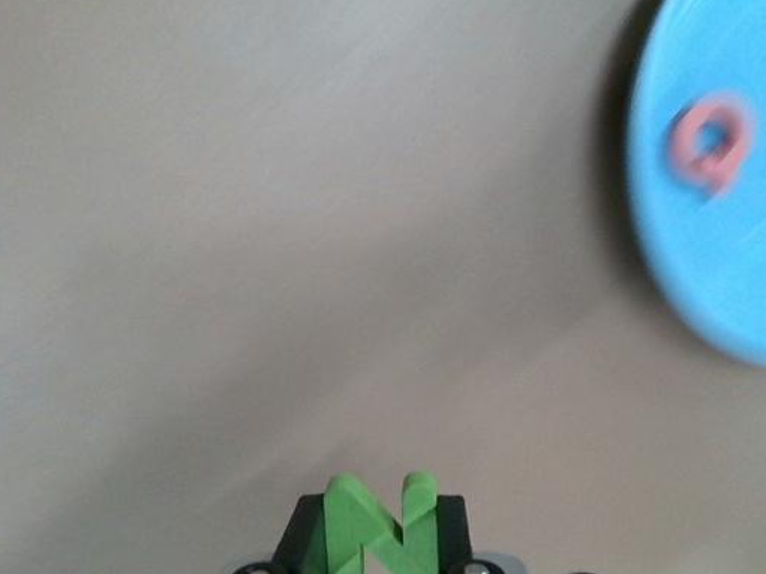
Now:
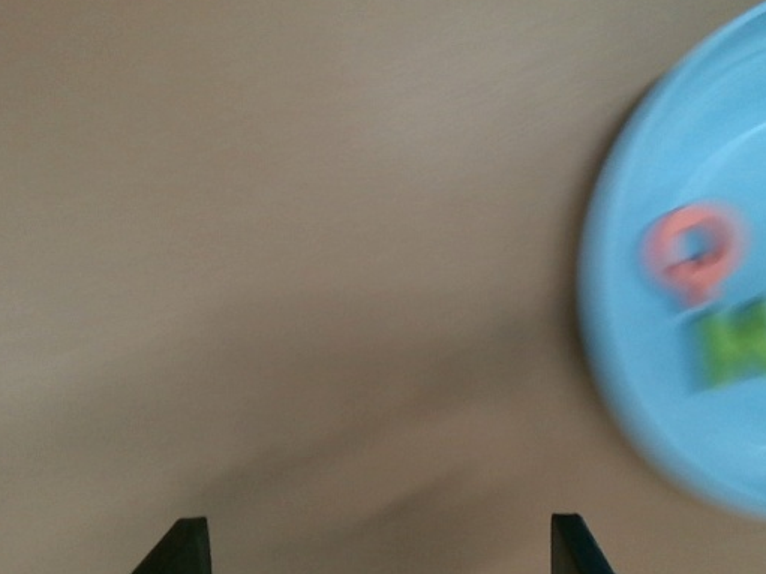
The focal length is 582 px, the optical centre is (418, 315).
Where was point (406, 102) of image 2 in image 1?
[421, 44]
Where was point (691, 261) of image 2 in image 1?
[711, 153]
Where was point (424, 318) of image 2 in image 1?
[476, 259]
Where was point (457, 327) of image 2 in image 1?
[508, 261]
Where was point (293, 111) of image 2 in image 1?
[306, 74]
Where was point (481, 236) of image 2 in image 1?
[516, 167]
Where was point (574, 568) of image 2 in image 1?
on the gripper
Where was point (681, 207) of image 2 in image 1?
[695, 103]
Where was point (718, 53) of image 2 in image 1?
out of view
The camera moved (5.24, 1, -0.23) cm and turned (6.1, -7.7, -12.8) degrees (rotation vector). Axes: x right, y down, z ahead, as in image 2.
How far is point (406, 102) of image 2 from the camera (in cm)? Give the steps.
Match in image 1: (421, 44)
Lens distortion: small
Corrected for the turn = (421, 44) rotated by (-6.1, 7.7, 12.8) degrees = (549, 128)
Disparity in x = 549 - 406 = 143 px
Pixels from centre = 549 - 418 = 131 px
Depth = (focal length · move right - pixels from centre · move ahead) / disparity = (582 · 5.24 - 131 · (-0.23)) / 143 = (3049.68 - (-30.13)) / 143 = 3079.81 / 143 = 21.5 cm
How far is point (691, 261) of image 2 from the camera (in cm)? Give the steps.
Match in image 1: (711, 153)
Lens distortion: small
Corrected for the turn = (711, 153) rotated by (-6.1, 7.7, 12.8) degrees = (834, 289)
Disparity in x = 834 - 691 = 143 px
Pixels from centre = 834 - 418 = 416 px
Depth = (focal length · move right - pixels from centre · move ahead) / disparity = (582 · 5.24 - 416 · (-0.23)) / 143 = (3049.68 - (-95.68)) / 143 = 3145.36 / 143 = 22.0 cm
